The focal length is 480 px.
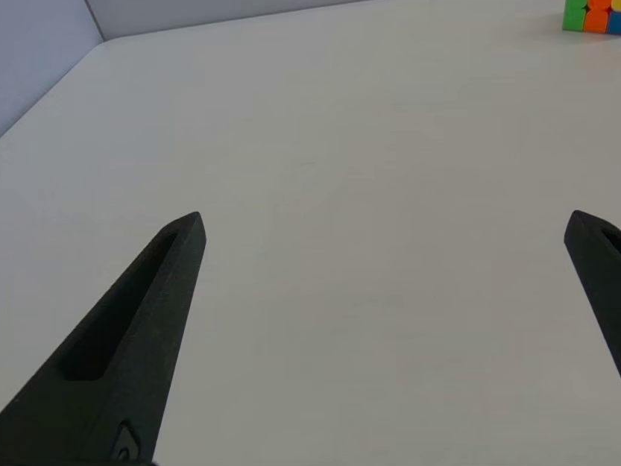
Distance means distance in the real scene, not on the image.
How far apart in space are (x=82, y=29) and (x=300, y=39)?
26.9 centimetres

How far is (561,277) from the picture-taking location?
0.21 m

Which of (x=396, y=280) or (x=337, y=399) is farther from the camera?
(x=396, y=280)

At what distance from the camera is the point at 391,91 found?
1.261ft

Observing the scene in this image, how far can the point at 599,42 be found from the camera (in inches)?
15.21

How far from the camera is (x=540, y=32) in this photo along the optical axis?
0.42 meters

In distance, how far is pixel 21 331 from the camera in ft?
0.84

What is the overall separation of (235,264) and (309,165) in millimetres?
94

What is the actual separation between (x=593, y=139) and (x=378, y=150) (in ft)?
0.45

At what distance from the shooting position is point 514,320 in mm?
199

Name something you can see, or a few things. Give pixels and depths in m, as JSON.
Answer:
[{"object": "cube", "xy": [607, 3], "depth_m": 0.382}]

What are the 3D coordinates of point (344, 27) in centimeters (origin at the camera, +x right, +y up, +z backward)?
(3.8, 21.8, -51.5)

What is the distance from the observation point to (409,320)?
21.2cm

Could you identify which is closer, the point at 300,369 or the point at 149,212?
the point at 300,369

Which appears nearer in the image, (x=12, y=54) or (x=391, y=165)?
(x=391, y=165)

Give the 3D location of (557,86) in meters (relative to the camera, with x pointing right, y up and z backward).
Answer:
(0.183, 0.109, -0.343)

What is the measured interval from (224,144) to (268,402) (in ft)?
0.74

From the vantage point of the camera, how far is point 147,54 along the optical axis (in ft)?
1.83
